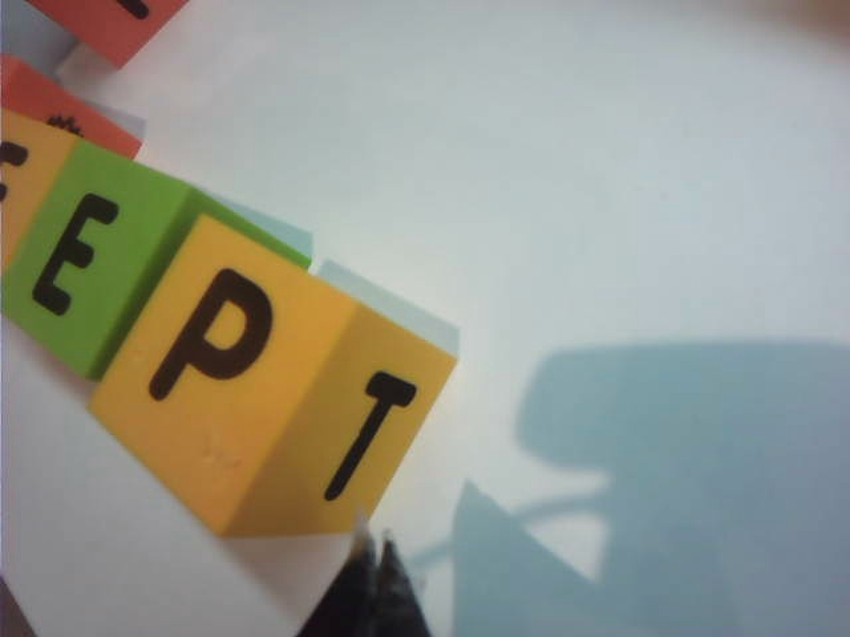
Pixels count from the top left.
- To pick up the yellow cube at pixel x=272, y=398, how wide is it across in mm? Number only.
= 49
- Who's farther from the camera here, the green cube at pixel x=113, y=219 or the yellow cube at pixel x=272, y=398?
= green cube
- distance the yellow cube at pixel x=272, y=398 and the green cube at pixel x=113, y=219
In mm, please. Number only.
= 71
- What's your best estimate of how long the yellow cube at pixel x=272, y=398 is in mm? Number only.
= 69
